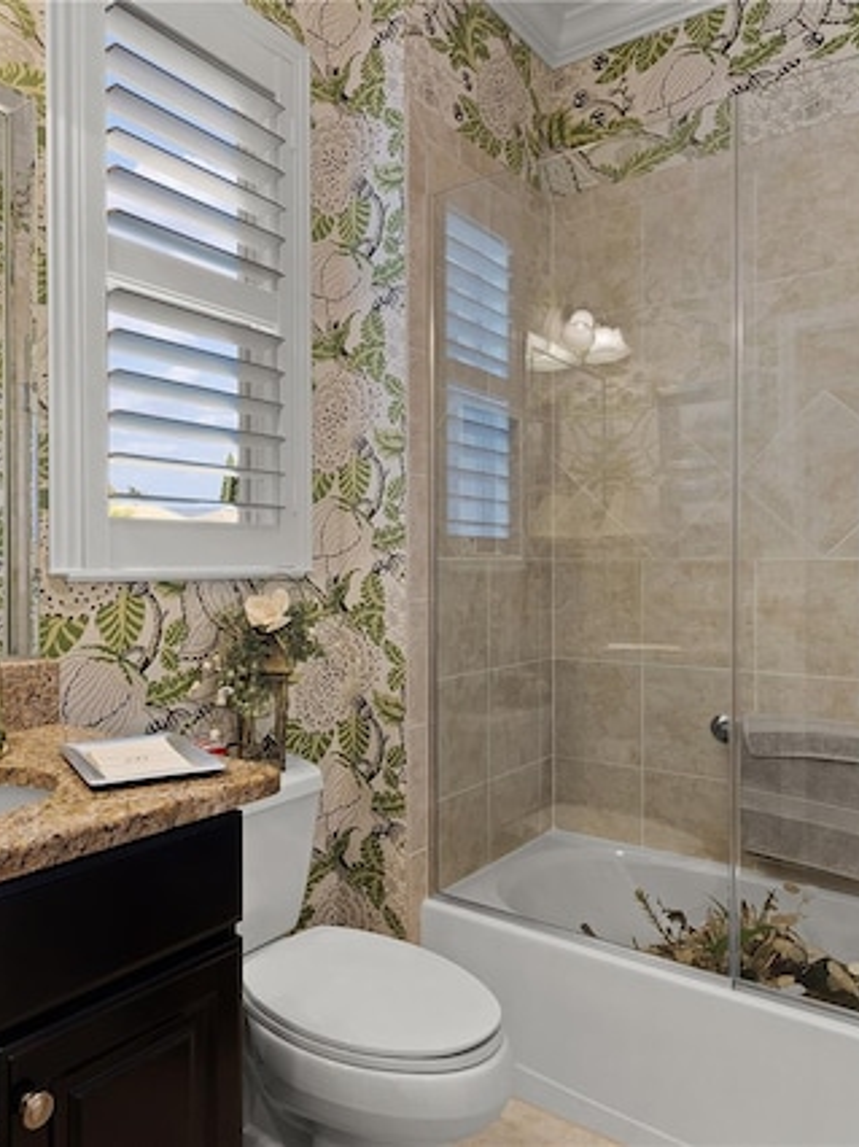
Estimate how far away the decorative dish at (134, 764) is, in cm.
120.3
